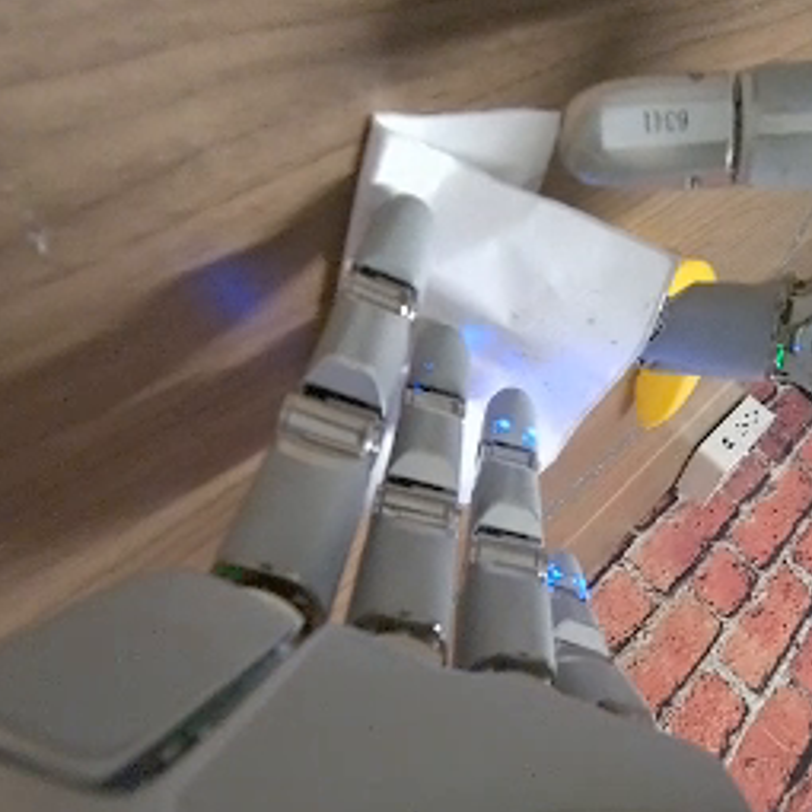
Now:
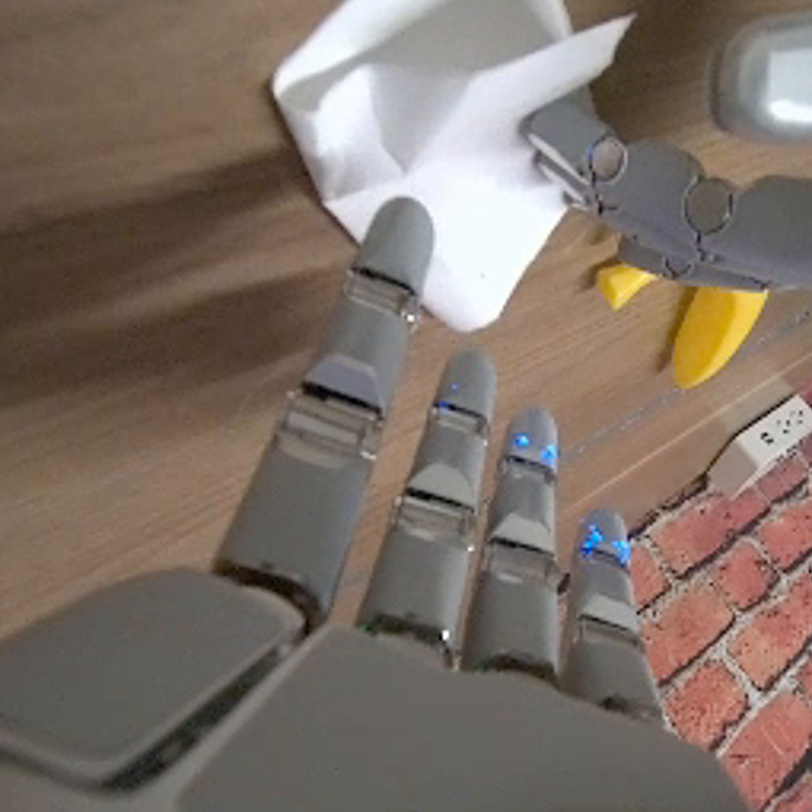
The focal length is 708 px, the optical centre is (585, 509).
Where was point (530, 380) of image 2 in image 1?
hidden
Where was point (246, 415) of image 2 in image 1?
hidden
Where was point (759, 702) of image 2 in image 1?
[756, 703]
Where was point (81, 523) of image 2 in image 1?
hidden
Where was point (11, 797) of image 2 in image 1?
on the gripper
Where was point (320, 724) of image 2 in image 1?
on the gripper
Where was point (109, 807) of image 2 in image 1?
on the gripper
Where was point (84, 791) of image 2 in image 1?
on the gripper
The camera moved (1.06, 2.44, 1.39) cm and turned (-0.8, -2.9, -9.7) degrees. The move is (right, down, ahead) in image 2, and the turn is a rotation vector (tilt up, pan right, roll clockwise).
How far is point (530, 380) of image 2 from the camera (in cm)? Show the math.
Same point in image 1: hidden, so can't triangulate
Estimated depth ≈ 32.9 cm
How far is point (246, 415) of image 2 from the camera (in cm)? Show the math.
Same point in image 1: hidden, so can't triangulate
Estimated depth ≈ 21.2 cm
